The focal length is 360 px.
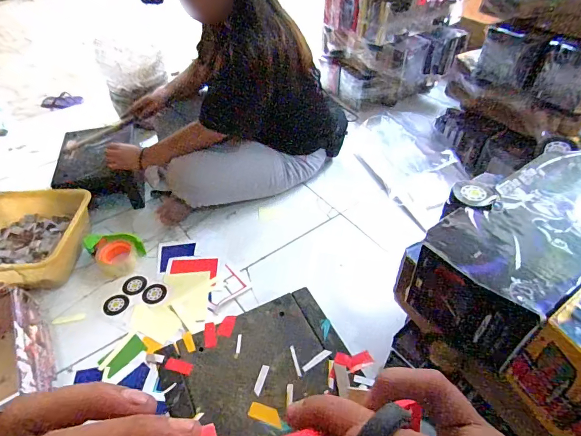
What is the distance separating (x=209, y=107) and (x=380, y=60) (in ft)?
2.256

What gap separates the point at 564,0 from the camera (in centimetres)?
81.7

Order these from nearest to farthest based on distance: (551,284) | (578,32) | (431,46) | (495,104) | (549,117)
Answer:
(551,284) → (578,32) → (549,117) → (495,104) → (431,46)

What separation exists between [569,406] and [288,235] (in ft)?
2.338

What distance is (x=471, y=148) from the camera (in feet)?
3.517

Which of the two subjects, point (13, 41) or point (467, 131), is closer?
point (467, 131)

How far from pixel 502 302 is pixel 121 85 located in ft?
4.168

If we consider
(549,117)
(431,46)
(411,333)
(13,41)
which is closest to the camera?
(411,333)

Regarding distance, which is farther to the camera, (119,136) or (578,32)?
(119,136)

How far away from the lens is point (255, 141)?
3.179 ft

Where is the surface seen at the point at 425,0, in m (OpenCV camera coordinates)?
(0.411, -0.660, 1.101)

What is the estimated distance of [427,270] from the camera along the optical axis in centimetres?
46.8

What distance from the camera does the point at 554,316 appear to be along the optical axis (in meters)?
0.373

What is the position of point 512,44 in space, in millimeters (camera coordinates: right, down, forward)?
(570, -443, 928)

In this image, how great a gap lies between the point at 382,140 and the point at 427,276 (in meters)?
0.780

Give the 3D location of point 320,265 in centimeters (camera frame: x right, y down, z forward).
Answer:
(7.8, 12.3, 93.2)

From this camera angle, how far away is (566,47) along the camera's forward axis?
0.830 metres

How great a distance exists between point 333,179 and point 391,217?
0.773 ft

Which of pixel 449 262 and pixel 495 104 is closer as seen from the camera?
pixel 449 262

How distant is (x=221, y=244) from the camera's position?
982 mm

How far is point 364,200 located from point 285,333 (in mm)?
573

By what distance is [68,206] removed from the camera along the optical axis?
0.972 metres

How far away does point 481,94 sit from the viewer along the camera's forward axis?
103.2 cm
